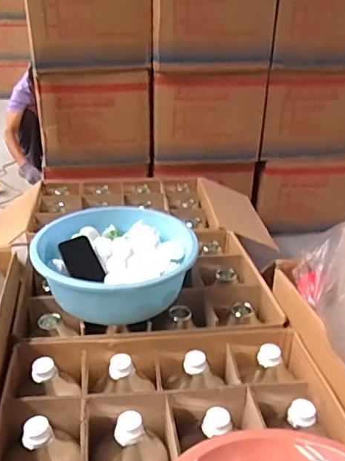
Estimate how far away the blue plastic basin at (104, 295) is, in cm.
109.9
